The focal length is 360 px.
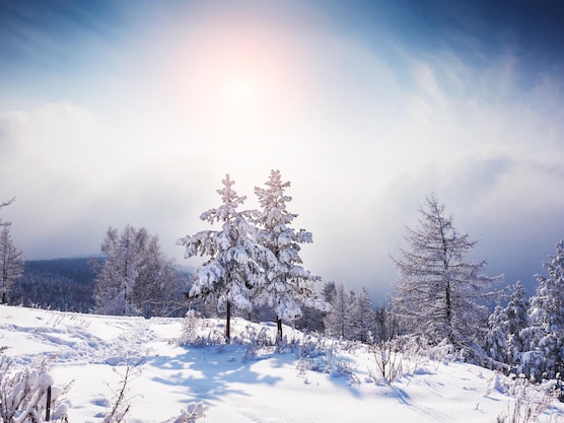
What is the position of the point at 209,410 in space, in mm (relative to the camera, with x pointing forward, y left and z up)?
(4615, 930, -2550)

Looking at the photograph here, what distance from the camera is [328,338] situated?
14.7 meters

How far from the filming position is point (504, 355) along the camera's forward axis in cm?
3295

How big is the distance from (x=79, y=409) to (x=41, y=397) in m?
1.91

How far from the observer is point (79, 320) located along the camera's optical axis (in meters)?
13.1

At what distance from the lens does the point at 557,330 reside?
23407 millimetres

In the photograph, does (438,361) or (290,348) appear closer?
(438,361)

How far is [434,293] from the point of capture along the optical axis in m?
19.4

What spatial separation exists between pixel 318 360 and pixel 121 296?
29.1 meters

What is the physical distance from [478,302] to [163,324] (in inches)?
654

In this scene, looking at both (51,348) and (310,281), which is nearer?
(51,348)

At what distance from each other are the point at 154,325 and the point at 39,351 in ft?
29.9

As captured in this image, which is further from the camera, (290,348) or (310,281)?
(310,281)

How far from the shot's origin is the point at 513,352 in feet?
101

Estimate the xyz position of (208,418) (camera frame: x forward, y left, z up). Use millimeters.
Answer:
(4267, 871, -2454)

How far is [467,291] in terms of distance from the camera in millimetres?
19227

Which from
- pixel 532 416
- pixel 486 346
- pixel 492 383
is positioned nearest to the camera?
pixel 532 416

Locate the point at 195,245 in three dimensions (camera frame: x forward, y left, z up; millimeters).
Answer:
(16548, 3982, -1596)

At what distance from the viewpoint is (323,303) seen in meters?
18.2

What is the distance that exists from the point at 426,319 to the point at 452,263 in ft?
11.0

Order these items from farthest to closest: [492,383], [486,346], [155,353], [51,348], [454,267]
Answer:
1. [486,346]
2. [454,267]
3. [155,353]
4. [51,348]
5. [492,383]

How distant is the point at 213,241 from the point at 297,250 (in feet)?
15.4

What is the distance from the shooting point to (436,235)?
20.0 m
